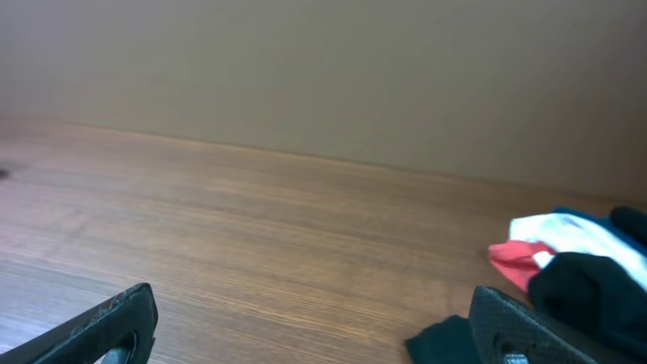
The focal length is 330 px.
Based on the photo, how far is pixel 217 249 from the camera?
1.269ft

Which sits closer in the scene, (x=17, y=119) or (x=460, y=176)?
(x=460, y=176)

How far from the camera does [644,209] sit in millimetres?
532

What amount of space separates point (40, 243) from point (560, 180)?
2.513 ft

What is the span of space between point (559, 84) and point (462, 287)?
364 millimetres

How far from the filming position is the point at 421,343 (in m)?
0.28

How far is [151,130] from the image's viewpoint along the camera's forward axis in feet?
2.27

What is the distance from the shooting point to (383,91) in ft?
1.81

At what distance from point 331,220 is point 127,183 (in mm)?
324

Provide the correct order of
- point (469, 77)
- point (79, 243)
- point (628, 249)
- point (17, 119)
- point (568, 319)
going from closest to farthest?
point (568, 319) < point (628, 249) < point (79, 243) < point (469, 77) < point (17, 119)

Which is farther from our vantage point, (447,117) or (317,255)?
(447,117)

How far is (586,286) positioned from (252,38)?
559mm

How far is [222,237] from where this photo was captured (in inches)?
16.09

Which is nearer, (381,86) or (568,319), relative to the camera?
(568,319)

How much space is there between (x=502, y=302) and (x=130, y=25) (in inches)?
28.07

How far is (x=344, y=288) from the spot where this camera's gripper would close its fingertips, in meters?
0.26

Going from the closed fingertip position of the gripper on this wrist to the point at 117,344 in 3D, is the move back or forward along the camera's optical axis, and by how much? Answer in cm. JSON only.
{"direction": "back", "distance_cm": 1.8}

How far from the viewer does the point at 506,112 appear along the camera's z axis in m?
0.53

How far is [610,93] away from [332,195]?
44.4 cm

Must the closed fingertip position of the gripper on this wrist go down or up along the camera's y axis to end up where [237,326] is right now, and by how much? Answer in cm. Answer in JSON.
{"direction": "down", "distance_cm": 9.7}

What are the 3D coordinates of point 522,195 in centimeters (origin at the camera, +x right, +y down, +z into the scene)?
(34.3, 2.5, 55.3)

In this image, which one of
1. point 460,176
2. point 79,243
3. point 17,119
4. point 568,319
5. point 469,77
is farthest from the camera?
point 17,119

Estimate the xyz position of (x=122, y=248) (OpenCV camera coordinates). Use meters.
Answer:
(-0.230, 0.078, 0.378)

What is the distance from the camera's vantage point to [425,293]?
0.34m

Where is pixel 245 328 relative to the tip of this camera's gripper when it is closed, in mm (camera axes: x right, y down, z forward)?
(-68, 98, 201)

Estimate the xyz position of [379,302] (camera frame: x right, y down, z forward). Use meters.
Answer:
(0.060, 0.123, 0.330)

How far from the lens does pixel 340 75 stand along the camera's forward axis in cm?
55.5
